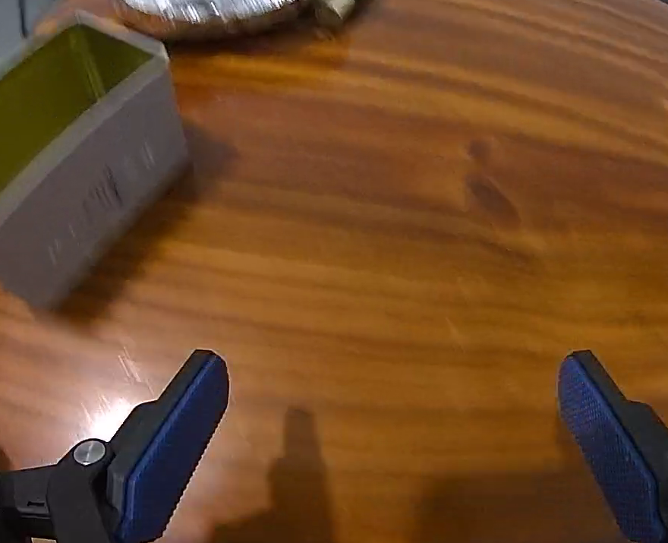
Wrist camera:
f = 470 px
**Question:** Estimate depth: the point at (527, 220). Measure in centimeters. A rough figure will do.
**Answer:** 21

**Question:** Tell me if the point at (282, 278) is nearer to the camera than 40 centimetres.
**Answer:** yes

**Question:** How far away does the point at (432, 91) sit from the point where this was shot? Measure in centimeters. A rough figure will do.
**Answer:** 24

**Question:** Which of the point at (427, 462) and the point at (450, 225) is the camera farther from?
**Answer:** point at (450, 225)

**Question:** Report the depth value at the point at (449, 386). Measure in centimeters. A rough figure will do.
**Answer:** 17

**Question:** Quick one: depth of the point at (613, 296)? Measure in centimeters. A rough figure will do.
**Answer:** 19

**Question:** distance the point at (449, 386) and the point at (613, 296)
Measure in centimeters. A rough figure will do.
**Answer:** 9

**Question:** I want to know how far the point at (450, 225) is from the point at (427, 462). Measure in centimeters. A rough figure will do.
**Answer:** 10

